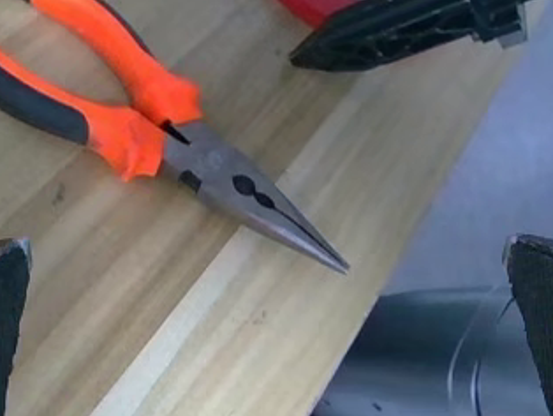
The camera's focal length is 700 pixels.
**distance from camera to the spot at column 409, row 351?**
About 38.4 cm

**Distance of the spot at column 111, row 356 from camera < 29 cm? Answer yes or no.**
Yes

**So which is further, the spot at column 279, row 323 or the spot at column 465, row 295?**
The spot at column 465, row 295

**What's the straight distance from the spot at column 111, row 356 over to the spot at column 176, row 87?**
About 9.4 cm

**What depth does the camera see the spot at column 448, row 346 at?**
About 36.8 cm

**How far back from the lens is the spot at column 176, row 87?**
About 23.8 cm

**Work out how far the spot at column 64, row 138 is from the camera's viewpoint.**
About 22.0 cm

